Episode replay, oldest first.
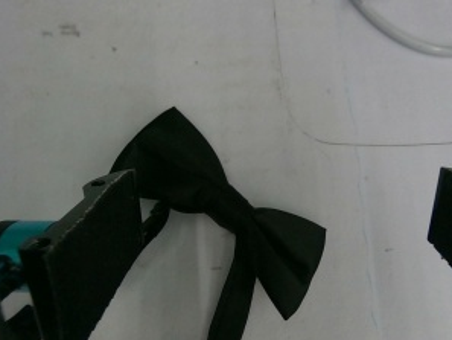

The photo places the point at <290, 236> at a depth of 144 mm.
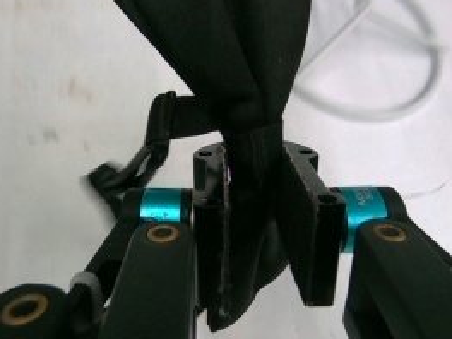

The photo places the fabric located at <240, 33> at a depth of 78 mm.
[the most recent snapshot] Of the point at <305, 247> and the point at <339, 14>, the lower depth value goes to the point at <305, 247>.
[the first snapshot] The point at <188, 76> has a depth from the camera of 162 mm.
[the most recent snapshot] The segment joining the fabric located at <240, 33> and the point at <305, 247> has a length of 47 mm.
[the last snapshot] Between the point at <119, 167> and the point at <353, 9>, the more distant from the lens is the point at <353, 9>.
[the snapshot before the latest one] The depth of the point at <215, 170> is 145 mm.
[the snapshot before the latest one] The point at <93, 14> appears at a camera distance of 160 mm.
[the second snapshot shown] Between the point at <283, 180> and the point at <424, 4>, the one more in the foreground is the point at <283, 180>.
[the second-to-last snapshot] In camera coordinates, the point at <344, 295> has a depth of 158 mm.
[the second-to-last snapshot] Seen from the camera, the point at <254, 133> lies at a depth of 163 mm.
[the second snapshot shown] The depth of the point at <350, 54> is 262 mm.
